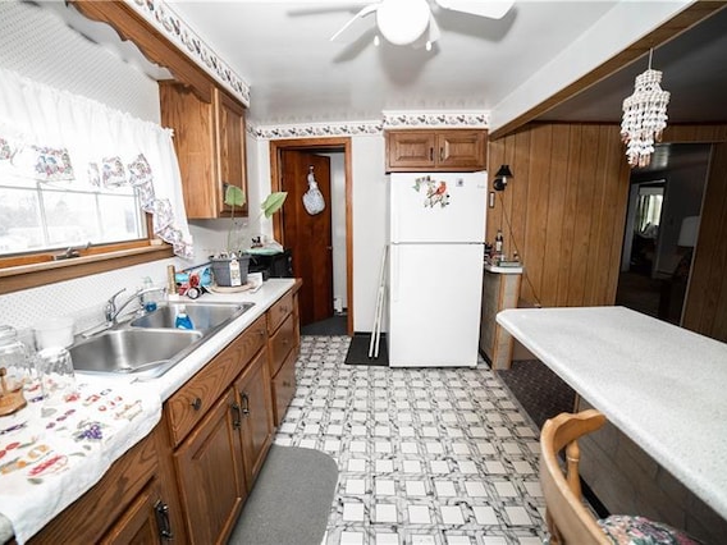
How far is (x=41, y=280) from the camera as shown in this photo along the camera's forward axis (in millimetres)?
1059

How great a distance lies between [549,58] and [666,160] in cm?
368

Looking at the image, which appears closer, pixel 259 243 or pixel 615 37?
pixel 615 37

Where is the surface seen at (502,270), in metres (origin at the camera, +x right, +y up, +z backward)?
(1.16, 0.02, -2.64)

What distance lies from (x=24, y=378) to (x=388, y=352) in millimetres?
2568

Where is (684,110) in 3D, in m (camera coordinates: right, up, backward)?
(2.71, 1.38, -2.72)

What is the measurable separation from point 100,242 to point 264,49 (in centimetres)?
131

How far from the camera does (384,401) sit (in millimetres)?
2322

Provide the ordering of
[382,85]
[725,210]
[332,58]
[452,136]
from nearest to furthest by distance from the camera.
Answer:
1. [332,58]
2. [382,85]
3. [452,136]
4. [725,210]

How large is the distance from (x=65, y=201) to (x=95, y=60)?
64cm

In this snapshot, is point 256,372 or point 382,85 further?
point 382,85

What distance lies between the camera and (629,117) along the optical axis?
50.8 inches

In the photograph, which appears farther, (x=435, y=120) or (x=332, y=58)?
(x=435, y=120)

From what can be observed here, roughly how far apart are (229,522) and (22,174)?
150 centimetres

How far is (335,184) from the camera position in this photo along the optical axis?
4.09 metres

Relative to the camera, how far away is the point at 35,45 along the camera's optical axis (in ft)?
3.53

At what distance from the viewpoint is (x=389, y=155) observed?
8.55 feet

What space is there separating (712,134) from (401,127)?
300cm

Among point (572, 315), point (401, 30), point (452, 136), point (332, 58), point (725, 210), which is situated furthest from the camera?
point (725, 210)

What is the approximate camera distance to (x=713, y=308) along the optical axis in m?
3.21

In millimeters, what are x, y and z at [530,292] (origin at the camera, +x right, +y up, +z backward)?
(1697, -201, -3217)

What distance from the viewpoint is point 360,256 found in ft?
11.1

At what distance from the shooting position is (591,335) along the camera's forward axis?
1.27 meters
